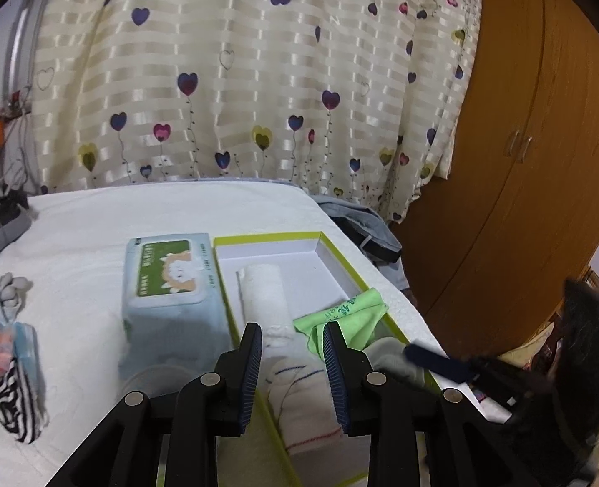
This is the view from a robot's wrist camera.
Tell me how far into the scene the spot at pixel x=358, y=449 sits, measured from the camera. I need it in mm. roughly 158 mm
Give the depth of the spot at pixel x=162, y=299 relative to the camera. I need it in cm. roughly 16.3 cm
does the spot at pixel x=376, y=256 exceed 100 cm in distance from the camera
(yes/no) no
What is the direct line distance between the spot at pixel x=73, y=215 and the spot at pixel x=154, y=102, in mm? roughly 346 mm
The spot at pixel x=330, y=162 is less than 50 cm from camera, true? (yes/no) no
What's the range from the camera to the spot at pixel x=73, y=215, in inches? roughly 12.2 in
